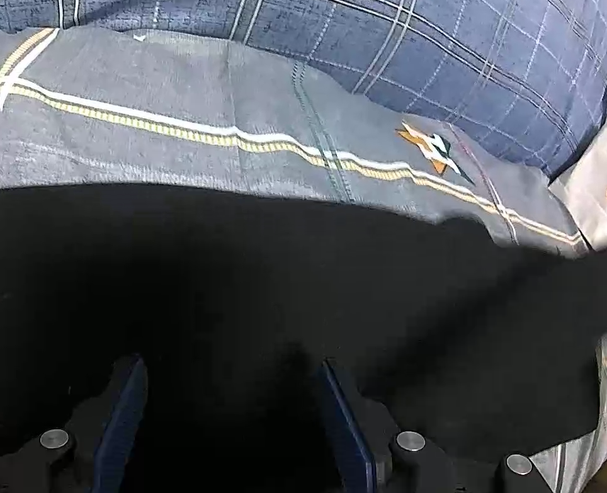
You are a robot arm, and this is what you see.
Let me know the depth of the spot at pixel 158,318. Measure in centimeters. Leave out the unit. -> 12.4
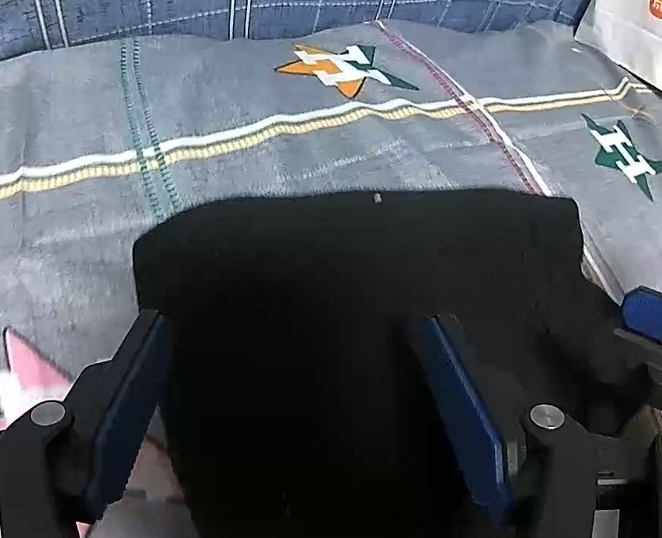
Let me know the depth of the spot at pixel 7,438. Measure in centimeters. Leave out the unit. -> 6.5
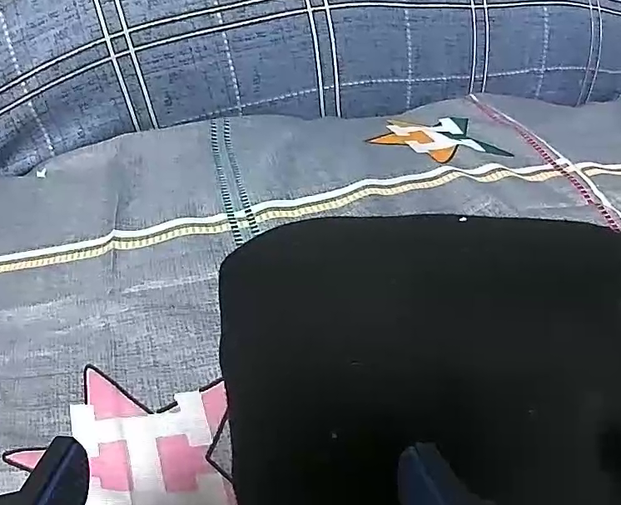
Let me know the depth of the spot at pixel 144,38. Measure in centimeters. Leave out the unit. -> 35.3
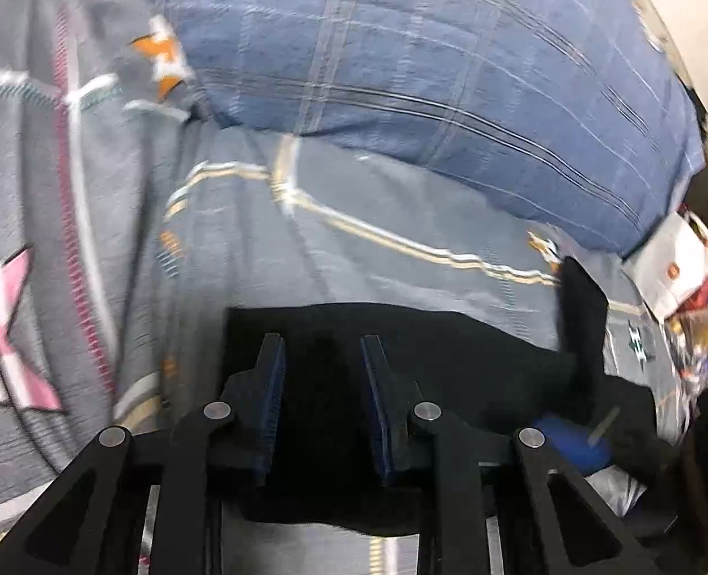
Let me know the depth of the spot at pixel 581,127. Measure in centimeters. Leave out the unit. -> 40.4
